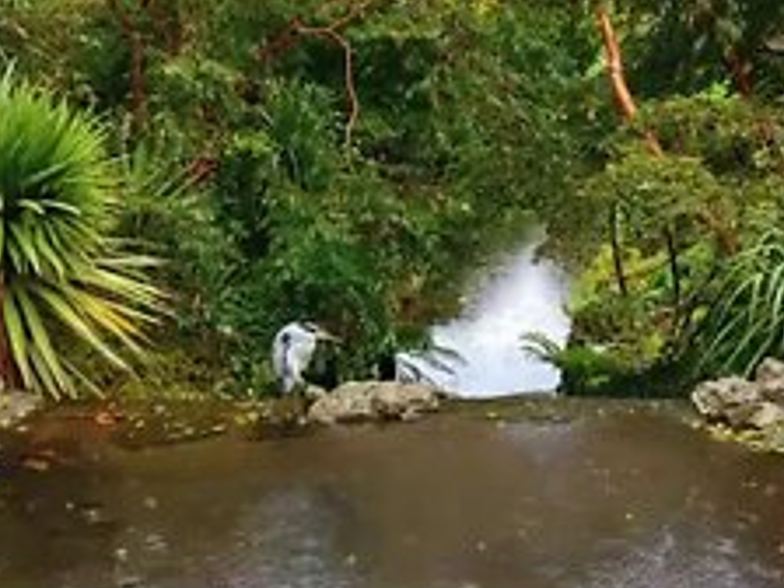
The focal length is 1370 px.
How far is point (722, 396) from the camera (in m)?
5.395
